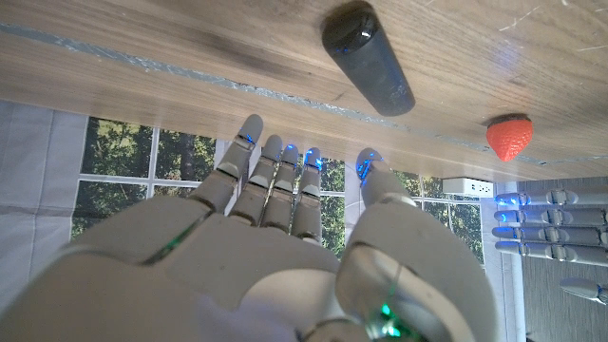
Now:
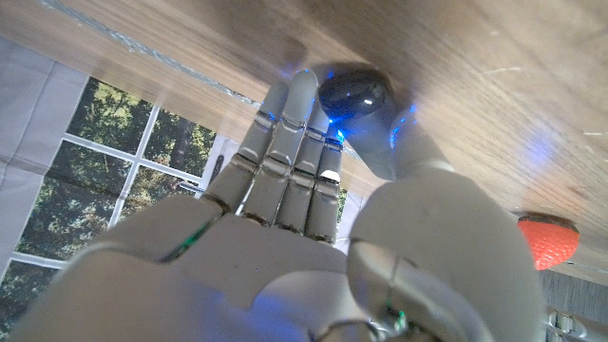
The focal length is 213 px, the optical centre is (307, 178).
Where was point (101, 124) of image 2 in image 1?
[110, 158]
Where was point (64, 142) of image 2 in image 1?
[81, 182]
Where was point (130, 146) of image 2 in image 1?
[141, 171]
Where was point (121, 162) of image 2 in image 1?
[137, 187]
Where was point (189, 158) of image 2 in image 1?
[197, 167]
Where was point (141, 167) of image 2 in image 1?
[156, 187]
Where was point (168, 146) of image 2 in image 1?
[176, 162]
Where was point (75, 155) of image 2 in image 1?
[94, 191]
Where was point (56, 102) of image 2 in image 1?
[64, 148]
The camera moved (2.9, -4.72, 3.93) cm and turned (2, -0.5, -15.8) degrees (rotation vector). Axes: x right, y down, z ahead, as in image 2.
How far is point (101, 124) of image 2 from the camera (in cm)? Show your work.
Same point in image 1: (110, 158)
Lens distortion: small
Without the rotation = (110, 158) rotated by (-2, 0.5, 15.8) degrees = (126, 114)
Shift in x = 126 - 101 = 25 px
Pixels from centre = 126 - 307 = -181 px
Depth = (focal length * move right - pixels from centre * move ahead) / shift = (213 * 2.9 - (-181) * 3.93) / 25 = (617.7 - (-711.33)) / 25 = 1329.03 / 25 = 53.2 cm
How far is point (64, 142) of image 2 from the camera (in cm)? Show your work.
Same point in image 1: (81, 182)
Lens distortion: small
Without the rotation = (81, 182) rotated by (-2, 0.5, 15.8) degrees = (92, 129)
Shift in x = 92 - 64 = 28 px
Pixels from centre = 92 - 307 = -215 px
Depth = (focal length * move right - pixels from centre * move ahead) / shift = (213 * 2.9 - (-215) * 3.93) / 28 = (617.7 - (-844.95)) / 28 = 1462.65 / 28 = 52.2 cm
